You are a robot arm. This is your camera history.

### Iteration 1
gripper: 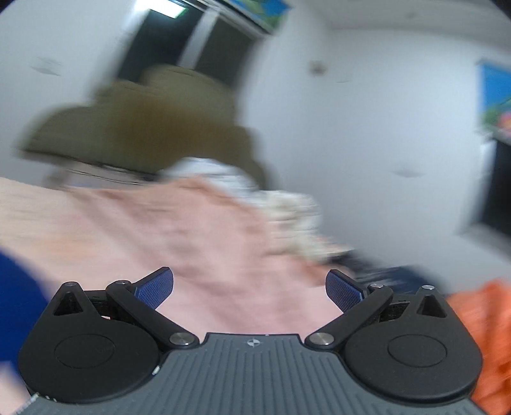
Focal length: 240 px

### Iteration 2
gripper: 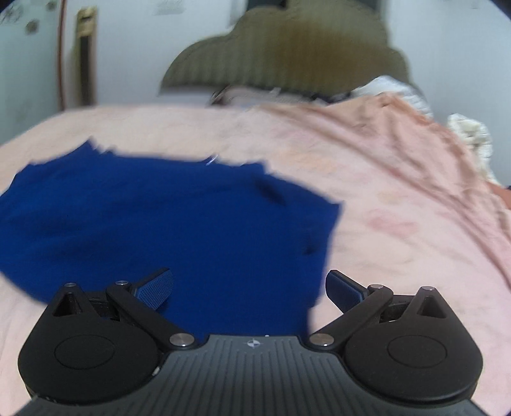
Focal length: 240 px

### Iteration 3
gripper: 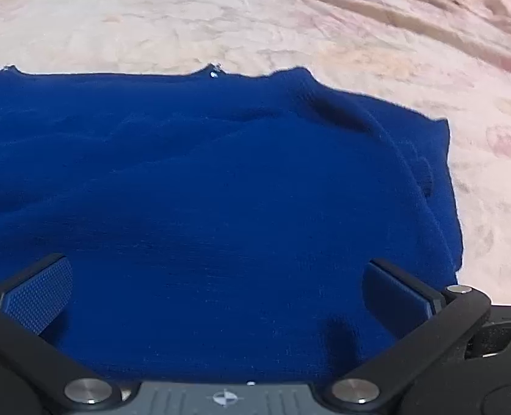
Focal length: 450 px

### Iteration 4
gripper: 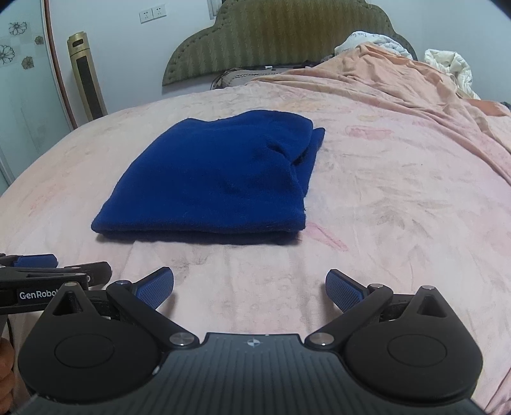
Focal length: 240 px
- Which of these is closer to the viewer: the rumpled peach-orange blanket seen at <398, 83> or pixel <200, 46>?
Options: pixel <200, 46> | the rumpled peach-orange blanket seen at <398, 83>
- the rumpled peach-orange blanket seen at <398, 83>
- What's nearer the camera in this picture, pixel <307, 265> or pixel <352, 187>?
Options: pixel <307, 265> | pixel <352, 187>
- pixel <307, 265>
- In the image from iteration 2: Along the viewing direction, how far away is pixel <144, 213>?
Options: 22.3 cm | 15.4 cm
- 22.3 cm
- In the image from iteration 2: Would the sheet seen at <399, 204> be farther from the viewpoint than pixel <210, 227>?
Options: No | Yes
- Yes
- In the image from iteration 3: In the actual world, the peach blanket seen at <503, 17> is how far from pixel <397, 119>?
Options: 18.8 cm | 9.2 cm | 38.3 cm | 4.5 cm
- 38.3 cm
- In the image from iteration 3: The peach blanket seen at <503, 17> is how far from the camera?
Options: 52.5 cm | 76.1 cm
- 52.5 cm
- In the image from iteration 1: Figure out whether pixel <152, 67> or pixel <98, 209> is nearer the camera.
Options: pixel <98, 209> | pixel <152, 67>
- pixel <98, 209>
